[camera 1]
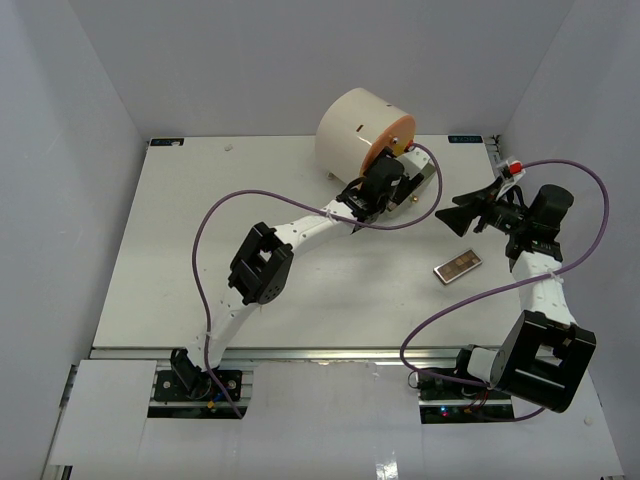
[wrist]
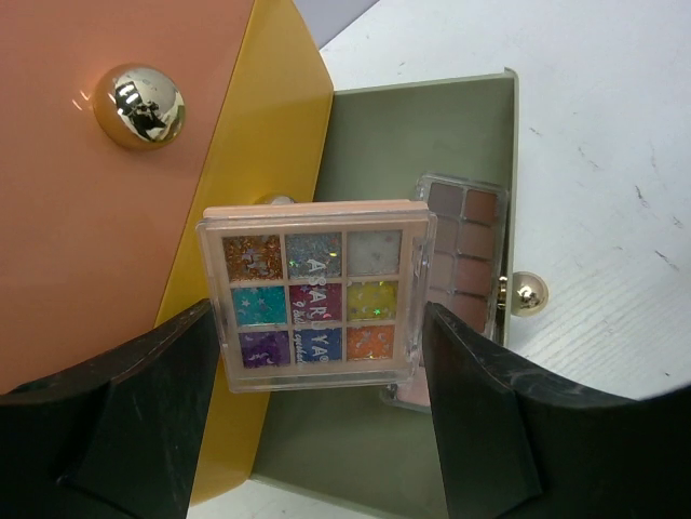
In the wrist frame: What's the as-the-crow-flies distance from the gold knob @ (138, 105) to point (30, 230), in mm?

I get 42 mm.

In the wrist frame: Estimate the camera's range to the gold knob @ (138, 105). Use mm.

Depth: 113 mm.

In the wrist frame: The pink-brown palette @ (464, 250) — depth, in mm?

About 232 mm from the camera.

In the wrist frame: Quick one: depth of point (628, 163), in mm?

Its depth is about 267 mm.

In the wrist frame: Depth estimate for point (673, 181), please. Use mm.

Looks like 255 mm.

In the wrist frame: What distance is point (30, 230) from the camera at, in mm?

Depth: 102 mm.

